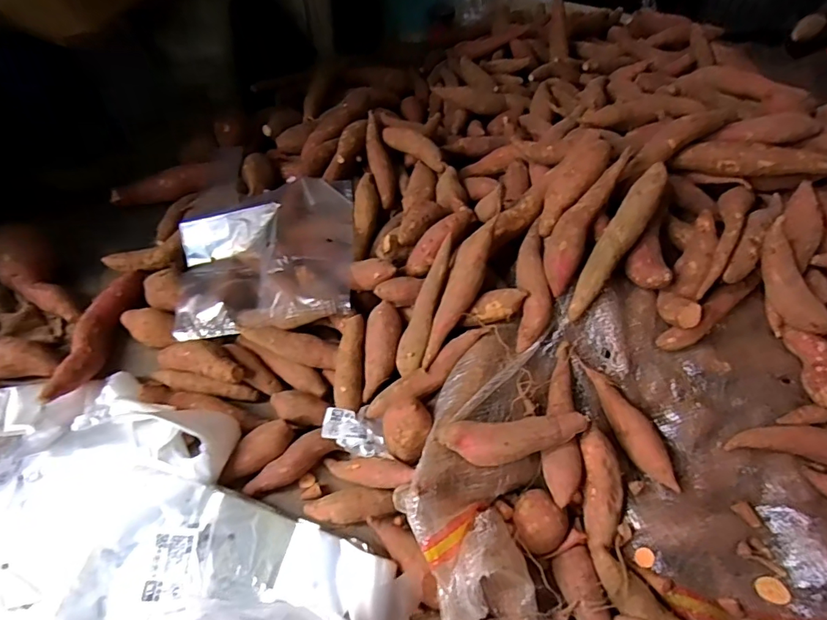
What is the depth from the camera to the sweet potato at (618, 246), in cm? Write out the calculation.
Edges: (664, 165), (568, 319)
True span across the line of sight: about 18.1 cm
Span in the image = sqrt((664 - 568)^2 + (319 - 165)^2) = 181 px
Focal length: about 480 px
Distance from the camera = focal length * true span / span in the image = 480 * 18.1 / 181 = 48.0 cm
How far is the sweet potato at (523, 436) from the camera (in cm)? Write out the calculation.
Edges: (438, 437), (588, 425)
True span across the line of sight: about 13.2 cm
Span in the image = sqrt((588 - 438)^2 + (437 - 425)^2) = 150 px
Distance from the camera = focal length * true span / span in the image = 480 * 13.2 / 150 = 42.2 cm
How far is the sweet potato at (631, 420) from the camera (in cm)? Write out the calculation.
Edges: (595, 370), (672, 490)
True span across the line of sight: about 13.6 cm
Span in the image = sqrt((672 - 595)^2 + (490 - 370)^2) = 143 px
Distance from the camera = focal length * true span / span in the image = 480 * 13.6 / 143 = 45.7 cm
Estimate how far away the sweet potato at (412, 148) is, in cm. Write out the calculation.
Edges: (382, 129), (446, 164)
True span across the line of sight: about 10.1 cm
Span in the image = sqrt((446 - 382)^2 + (164 - 129)^2) = 73 px
Distance from the camera = focal length * true span / span in the image = 480 * 10.1 / 73 = 66.4 cm
